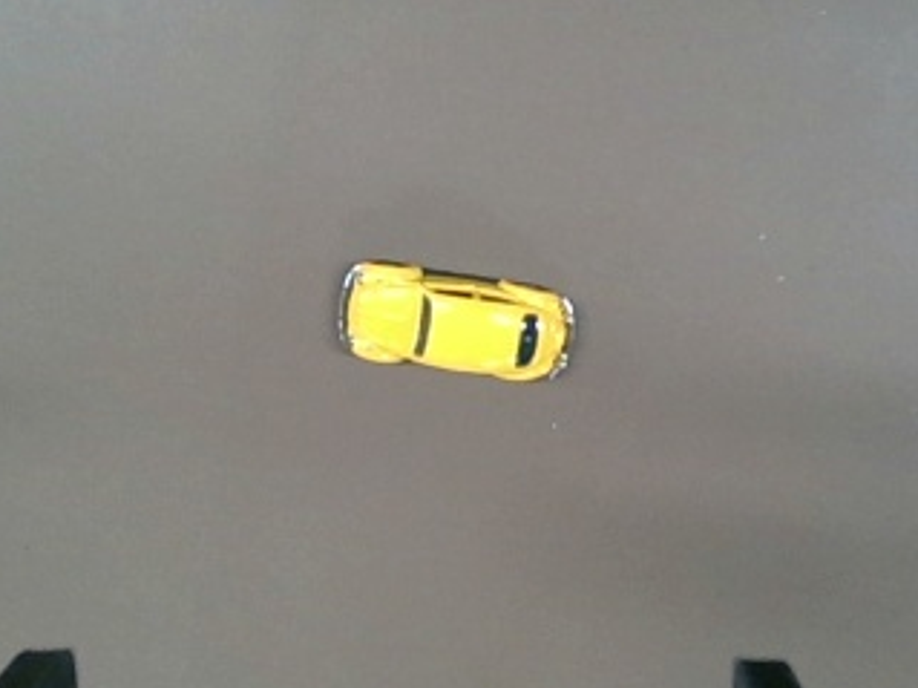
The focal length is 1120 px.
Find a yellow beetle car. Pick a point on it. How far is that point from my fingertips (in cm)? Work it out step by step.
Where the fingertips would meet: pixel (414, 683), depth ≈ 16.4 cm
Yellow beetle car: pixel (407, 315), depth ≈ 52.2 cm
Ahead = object depth − fingertip depth = 52.2 − 16.4 = 35.8 cm
Right of the fingertips ≈ -2.7 cm
Down from the fingertips ≈ -4.2 cm
Total distance = √(ahead² + right² + down²) = √(35.8² + (-2.7)² + (-4.2)²) = 36.1 cm
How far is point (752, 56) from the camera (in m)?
0.535
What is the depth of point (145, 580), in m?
0.563
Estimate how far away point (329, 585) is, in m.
0.568
